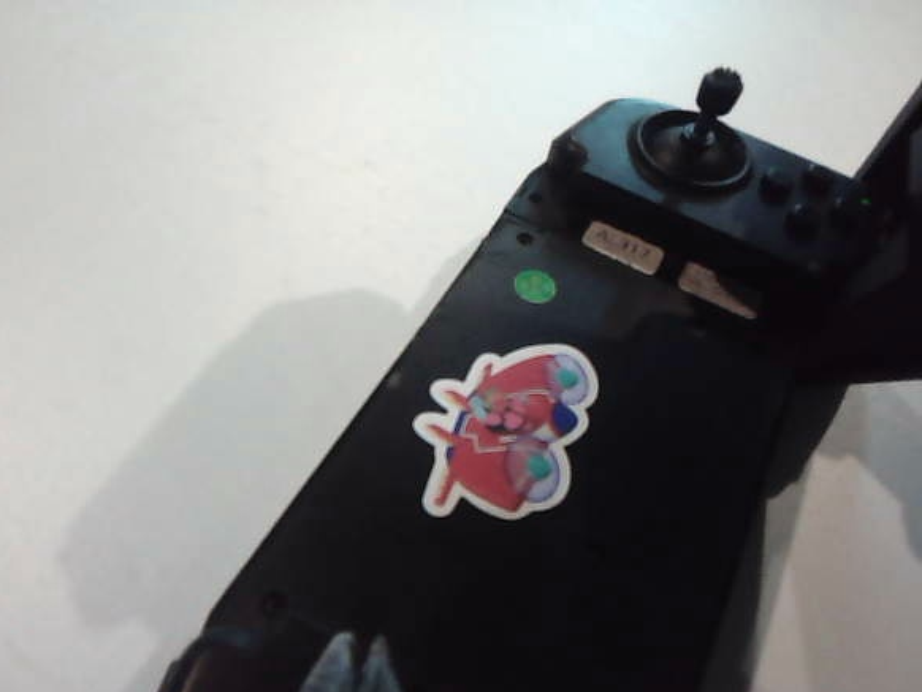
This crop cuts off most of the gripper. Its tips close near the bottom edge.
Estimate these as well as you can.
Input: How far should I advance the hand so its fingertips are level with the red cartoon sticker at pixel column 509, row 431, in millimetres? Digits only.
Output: 60
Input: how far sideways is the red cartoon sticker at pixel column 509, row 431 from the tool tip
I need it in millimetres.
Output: 25 right
